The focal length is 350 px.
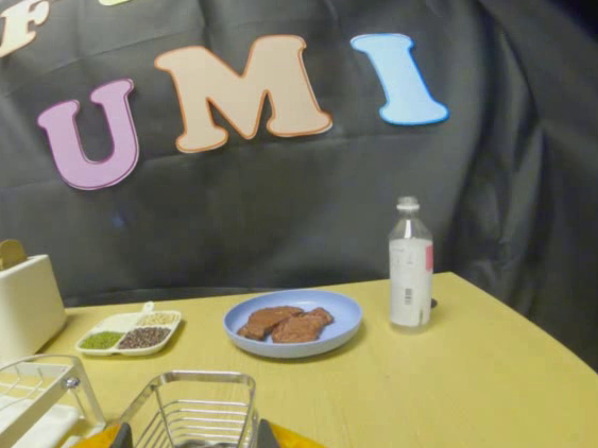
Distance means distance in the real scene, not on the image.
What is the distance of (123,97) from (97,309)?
0.589m

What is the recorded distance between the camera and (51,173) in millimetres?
737

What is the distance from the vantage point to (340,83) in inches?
28.87

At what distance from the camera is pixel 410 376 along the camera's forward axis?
1.103ft

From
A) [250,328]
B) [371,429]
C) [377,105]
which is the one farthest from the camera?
[377,105]

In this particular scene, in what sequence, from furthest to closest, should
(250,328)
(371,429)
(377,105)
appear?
(377,105) > (250,328) > (371,429)

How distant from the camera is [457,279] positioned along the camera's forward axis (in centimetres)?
62.8

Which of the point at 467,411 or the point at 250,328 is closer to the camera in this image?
the point at 467,411

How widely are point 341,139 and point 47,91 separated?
777mm

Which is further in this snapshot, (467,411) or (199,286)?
(199,286)

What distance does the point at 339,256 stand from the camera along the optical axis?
0.749 metres

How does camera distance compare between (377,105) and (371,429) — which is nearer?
(371,429)

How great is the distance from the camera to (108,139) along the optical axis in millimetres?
740

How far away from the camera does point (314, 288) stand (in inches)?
27.68

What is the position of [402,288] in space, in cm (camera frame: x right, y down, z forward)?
(13.7, 8.7, 43.3)

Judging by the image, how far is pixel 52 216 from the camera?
74.6cm

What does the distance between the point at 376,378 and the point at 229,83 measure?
0.721m

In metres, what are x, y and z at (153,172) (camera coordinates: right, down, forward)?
(-0.324, -0.148, 0.751)

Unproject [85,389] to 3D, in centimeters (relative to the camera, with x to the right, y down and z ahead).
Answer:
(-18.5, 16.6, 23.3)

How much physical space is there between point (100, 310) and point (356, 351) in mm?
508

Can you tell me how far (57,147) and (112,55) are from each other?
321 millimetres

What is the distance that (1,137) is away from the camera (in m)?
0.716

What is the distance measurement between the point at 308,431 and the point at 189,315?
1.139 ft
